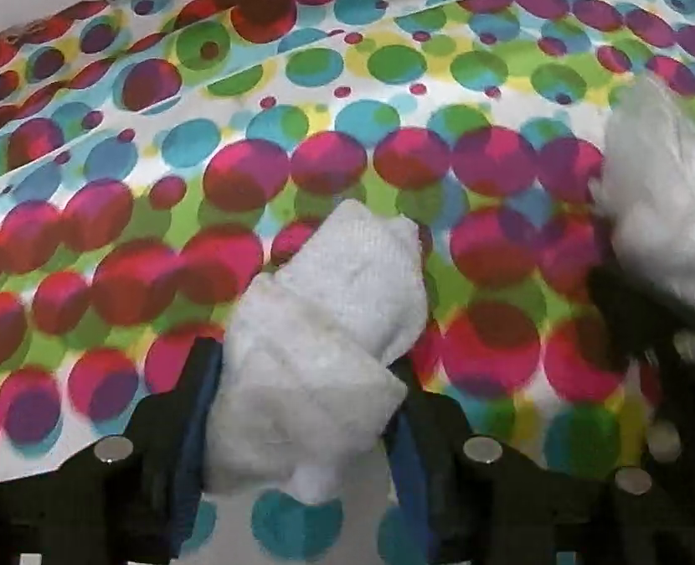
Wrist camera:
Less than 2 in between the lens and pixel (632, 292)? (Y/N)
N

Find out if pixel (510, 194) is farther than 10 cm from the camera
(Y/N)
Y

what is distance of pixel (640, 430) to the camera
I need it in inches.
5.1 in

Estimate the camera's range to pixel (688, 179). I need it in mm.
125 mm

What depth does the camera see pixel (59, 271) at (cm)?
16.5 cm

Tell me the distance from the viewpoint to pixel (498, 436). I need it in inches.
5.2 in

